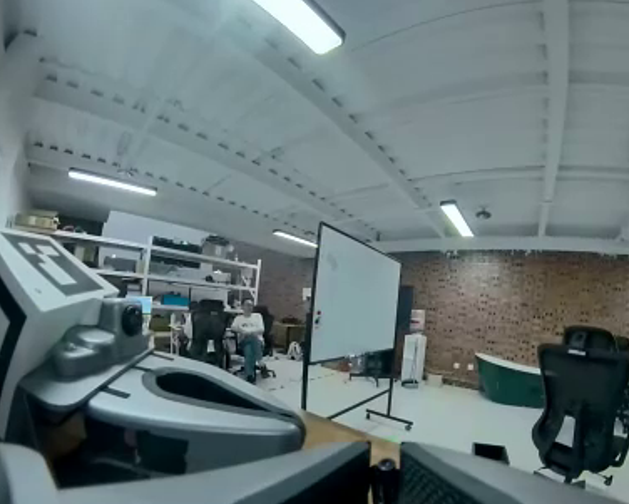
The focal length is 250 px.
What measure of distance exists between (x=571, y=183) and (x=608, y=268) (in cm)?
187.5

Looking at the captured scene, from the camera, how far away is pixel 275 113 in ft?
8.077

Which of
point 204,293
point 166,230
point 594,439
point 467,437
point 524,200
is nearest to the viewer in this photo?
point 594,439

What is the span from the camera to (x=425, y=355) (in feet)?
12.768

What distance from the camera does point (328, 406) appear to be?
2.679m

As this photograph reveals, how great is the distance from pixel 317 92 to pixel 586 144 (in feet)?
8.157

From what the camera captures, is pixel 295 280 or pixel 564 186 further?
pixel 295 280

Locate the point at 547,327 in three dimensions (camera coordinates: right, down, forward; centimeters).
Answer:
(358.9, 100.6, 269.6)

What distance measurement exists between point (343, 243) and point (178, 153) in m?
2.816

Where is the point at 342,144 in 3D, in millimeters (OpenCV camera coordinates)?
(258, -1174, 2786)

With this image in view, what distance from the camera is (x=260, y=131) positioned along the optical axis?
2.776 meters

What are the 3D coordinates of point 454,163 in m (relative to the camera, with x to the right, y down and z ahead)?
(1.523, -1.104, 2.635)

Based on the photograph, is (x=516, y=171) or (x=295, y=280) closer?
(x=516, y=171)

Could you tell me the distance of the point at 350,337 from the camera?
5.920ft

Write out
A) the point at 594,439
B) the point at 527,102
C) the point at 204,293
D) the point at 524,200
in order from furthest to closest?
the point at 204,293, the point at 524,200, the point at 527,102, the point at 594,439

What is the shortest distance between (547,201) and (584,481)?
10.016 ft

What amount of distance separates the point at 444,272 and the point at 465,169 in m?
2.093

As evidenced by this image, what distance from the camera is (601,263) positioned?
2380mm

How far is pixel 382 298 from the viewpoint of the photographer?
85.04 inches

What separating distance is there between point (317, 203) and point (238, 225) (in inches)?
86.63

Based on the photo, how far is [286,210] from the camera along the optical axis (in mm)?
4980

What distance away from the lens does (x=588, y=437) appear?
521 mm

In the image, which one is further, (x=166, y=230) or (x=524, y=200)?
(x=166, y=230)
